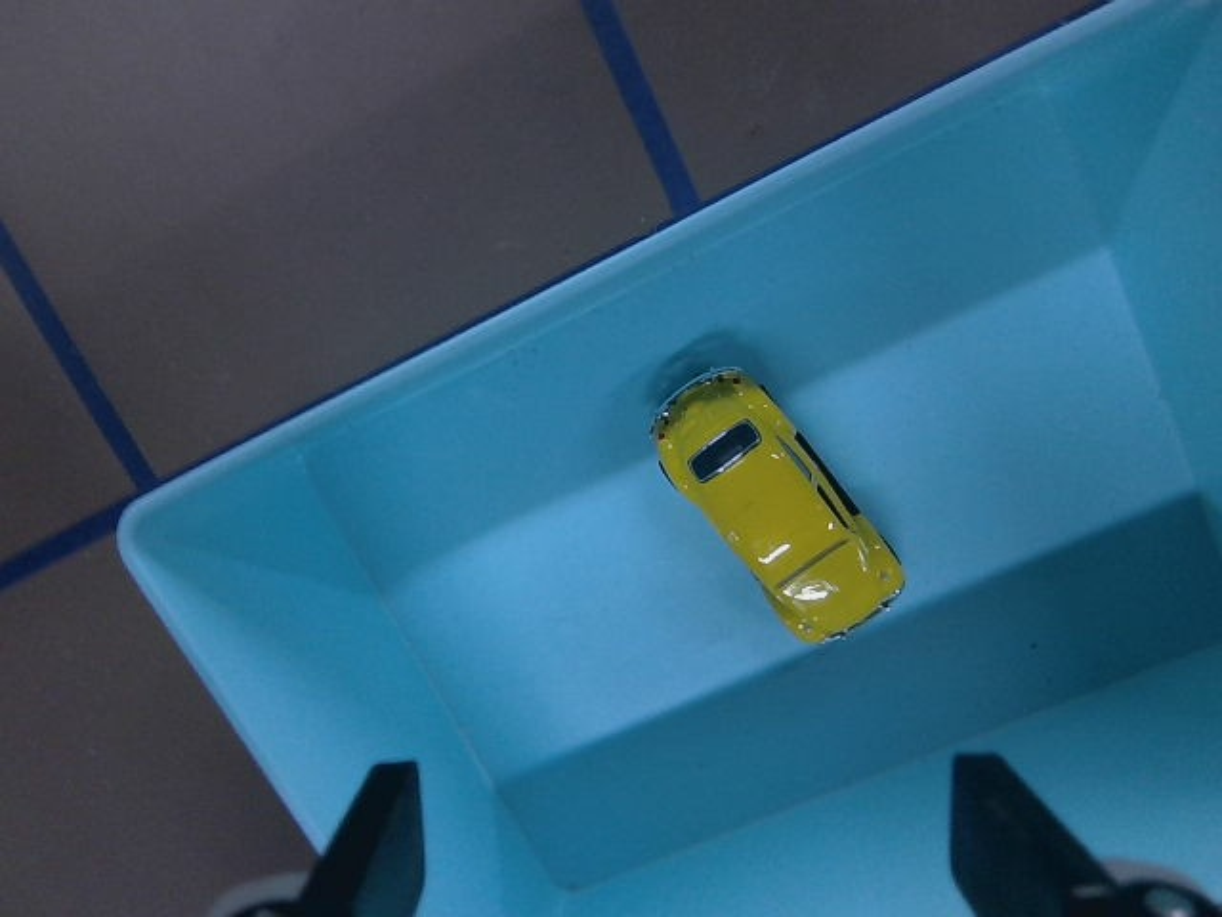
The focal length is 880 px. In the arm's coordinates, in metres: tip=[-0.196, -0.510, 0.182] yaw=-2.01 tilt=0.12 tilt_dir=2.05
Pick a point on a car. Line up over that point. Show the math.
Car: pixel (736, 457)
Where the gripper would land: (683, 521)
Error right in the picture ≈ 0.018 m
Error up in the picture ≈ 0.032 m
Picture right, in the arm's axes = (cos(yaw), sin(yaw)) = (cos(-2.01), sin(-2.01)) = (-0.425, -0.905)
Picture up, in the arm's axes = (-sin(yaw), cos(yaw)) = (0.905, -0.425)
Move = error right × picture right + error up × picture up = 0.018 × (-0.425, -0.905) + 0.032 × (0.905, -0.425) = (0.021, -0.030) m
New position = tip + move = (-0.196, -0.510) + (0.021, -0.030) = (-0.175, -0.540) m
Length of the move = √(0.021² + (-0.030)²) = 0.037 m
Already lined up (within 0.02 m)? 0.037 ≥ 0.02, so no
